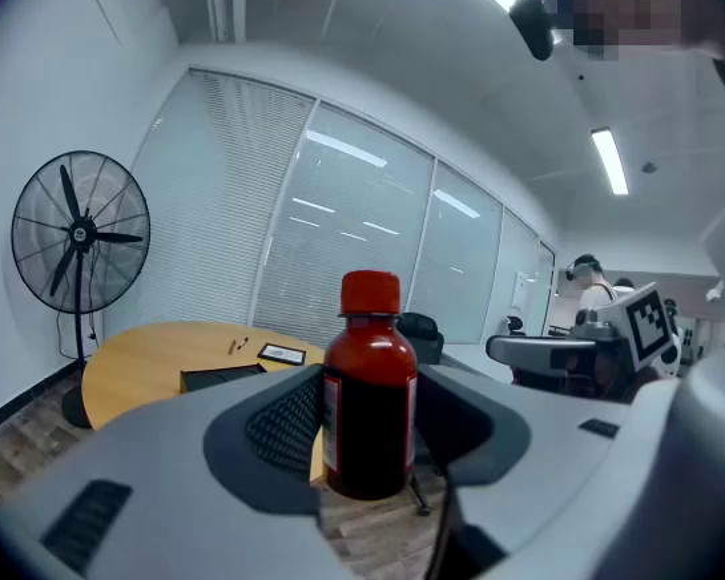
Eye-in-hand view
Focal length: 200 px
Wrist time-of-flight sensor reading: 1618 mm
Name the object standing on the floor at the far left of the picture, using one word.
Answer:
Fan
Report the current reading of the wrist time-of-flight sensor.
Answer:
1618 mm
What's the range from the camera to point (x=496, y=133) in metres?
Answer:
1.705 metres
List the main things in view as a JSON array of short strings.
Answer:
["bottle", "gripper", "fan", "table", "office chair", "glass partition", "blinds", "ceiling light", "person", "black-and-white marker"]
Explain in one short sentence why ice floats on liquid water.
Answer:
Ice floats because it is less dense than liquid water.
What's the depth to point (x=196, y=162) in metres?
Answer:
0.863 metres
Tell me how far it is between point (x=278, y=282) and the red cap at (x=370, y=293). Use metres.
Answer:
1.219 metres
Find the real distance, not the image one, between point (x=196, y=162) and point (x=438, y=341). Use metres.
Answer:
2.010 metres
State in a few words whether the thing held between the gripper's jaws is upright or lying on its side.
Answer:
It is upright.
